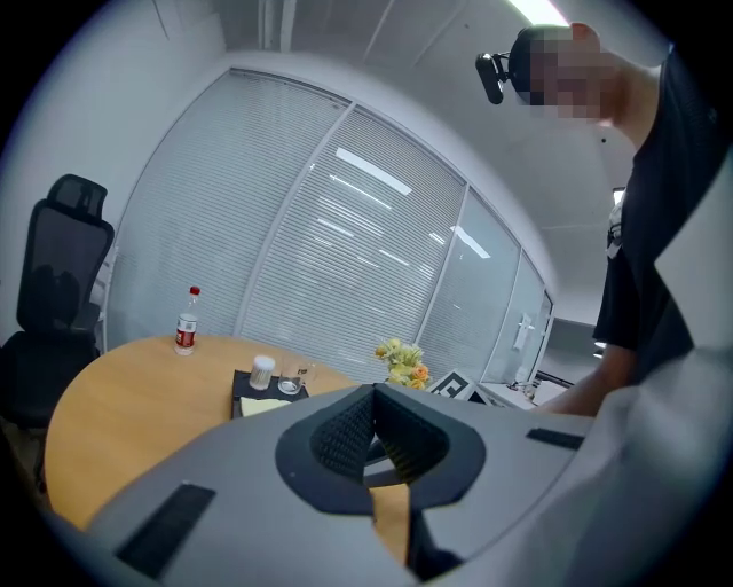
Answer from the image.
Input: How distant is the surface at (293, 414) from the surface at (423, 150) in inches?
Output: ~62.5 inches
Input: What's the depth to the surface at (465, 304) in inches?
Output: ~52.2 inches
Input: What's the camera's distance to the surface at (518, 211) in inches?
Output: ~61.0 inches
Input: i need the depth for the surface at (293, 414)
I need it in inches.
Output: ~2.5 inches
